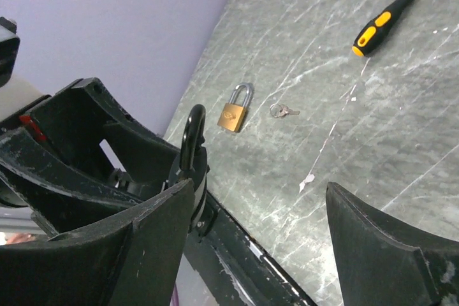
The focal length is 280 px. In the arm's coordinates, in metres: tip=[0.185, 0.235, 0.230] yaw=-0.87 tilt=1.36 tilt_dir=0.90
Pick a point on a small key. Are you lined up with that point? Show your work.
Small key: pixel (282, 111)
Going straight down, the gripper lands at: (404, 229)
Offset right in the picture ≈ -0.158 m
Offset up in the picture ≈ 0.209 m
Picture right, in the arm's axes = (cos(yaw), sin(yaw)) = (cos(-0.87), sin(-0.87)) = (0.645, -0.764)
Picture up, in the arm's axes = (-sin(yaw), cos(yaw)) = (0.764, 0.645)
Move = offset right × picture right + offset up × picture up = -0.158 × (0.645, -0.764) + 0.209 × (0.764, 0.645) = (0.058, 0.256) m
Goal = tip + move = (0.185, 0.235) + (0.058, 0.256) = (0.243, 0.491) m
Length of the move = √(0.058² + 0.256²) = 0.262 m
Lined up (within 0.02 m)? 0.262 ≥ 0.02, so no
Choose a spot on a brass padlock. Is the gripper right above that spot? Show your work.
Brass padlock: pixel (235, 110)
Going straight down, the gripper lands at: (404, 229)
Offset right in the picture ≈ -0.265 m
Offset up in the picture ≈ 0.249 m
Picture right, in the arm's axes = (cos(yaw), sin(yaw)) = (cos(-0.87), sin(-0.87)) = (0.645, -0.764)
Picture up, in the arm's axes = (-sin(yaw), cos(yaw)) = (0.764, 0.645)
Move = offset right × picture right + offset up × picture up = -0.265 × (0.645, -0.764) + 0.249 × (0.764, 0.645) = (0.019, 0.363) m
Goal = tip + move = (0.185, 0.235) + (0.019, 0.363) = (0.204, 0.598) m
Length of the move = √(0.019² + 0.363²) = 0.363 m
Lined up (within 0.02 m)? 0.363 ≥ 0.02, so no
